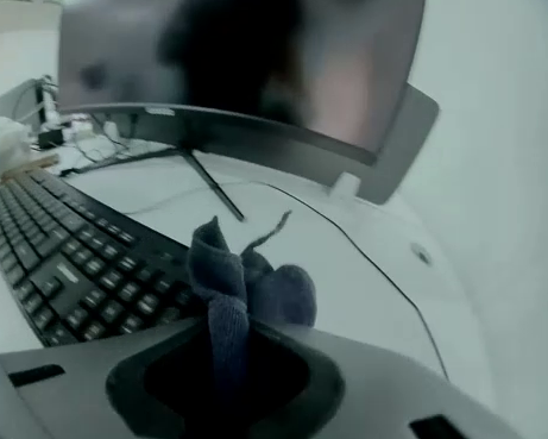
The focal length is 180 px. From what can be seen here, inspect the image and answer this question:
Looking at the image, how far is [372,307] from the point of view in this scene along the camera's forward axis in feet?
0.59

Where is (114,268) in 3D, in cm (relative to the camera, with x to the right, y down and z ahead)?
(-12.3, 3.9, 10.3)

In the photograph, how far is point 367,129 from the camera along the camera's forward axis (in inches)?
7.92

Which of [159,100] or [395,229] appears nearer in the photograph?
[159,100]

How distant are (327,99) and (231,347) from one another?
246 millimetres

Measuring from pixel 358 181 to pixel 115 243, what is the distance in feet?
1.30

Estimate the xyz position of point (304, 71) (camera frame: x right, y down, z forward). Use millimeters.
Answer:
(42, -165, 175)

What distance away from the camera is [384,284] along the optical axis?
212 millimetres

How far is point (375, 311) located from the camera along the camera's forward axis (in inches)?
7.03

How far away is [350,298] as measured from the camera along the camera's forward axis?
18.3 cm

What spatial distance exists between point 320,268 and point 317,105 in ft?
0.61

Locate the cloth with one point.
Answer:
(234, 281)

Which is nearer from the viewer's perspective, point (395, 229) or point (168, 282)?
point (168, 282)

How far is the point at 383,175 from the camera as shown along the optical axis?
1.112 ft

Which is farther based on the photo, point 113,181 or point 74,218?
point 113,181

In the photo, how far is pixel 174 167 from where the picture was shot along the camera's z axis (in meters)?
0.28

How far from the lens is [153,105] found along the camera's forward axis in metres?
0.19

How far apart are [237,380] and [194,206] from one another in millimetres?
199
